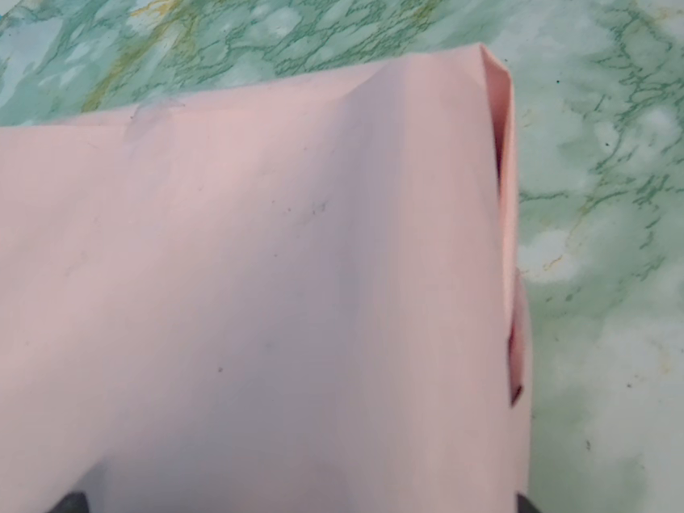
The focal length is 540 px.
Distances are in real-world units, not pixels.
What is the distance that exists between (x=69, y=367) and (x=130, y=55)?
0.769ft

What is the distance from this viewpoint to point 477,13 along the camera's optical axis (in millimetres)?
232

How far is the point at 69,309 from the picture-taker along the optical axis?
120mm

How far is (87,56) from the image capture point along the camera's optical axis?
30.9 centimetres

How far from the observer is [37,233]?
13.1 centimetres

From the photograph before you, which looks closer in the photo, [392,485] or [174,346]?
[392,485]

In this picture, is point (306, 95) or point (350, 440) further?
point (306, 95)

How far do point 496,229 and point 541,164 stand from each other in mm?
105

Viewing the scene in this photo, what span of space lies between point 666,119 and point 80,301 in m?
0.185

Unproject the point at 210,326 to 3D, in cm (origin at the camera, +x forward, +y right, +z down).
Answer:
(10.6, -2.6, 1.2)

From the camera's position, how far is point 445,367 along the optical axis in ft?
0.269

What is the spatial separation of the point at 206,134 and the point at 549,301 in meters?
0.110

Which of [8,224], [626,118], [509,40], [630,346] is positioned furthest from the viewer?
[509,40]

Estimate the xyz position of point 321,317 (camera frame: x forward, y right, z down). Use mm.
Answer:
(94, -4, 9)

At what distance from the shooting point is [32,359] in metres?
0.117

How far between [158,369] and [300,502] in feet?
0.133

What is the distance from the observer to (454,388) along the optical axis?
81 mm

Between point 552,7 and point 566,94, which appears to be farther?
point 552,7

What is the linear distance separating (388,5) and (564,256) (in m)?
0.142

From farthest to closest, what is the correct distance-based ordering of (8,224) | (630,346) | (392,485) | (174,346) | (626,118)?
(626,118)
(630,346)
(8,224)
(174,346)
(392,485)

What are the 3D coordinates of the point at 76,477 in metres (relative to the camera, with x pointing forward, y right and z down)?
(0.103, -0.051, 0.039)

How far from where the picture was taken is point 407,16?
24.4 cm

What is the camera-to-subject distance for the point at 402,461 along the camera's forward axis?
77 mm
